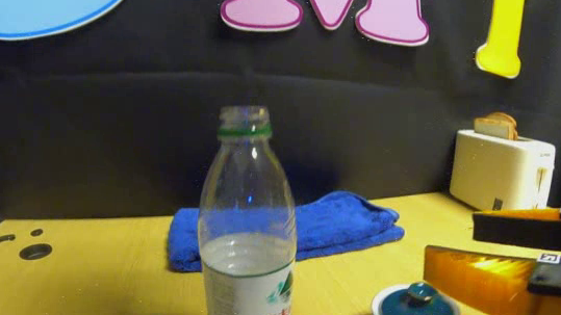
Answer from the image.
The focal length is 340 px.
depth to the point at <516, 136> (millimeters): 574
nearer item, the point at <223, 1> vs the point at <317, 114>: point at <223, 1>
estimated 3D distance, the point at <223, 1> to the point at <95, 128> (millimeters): 270
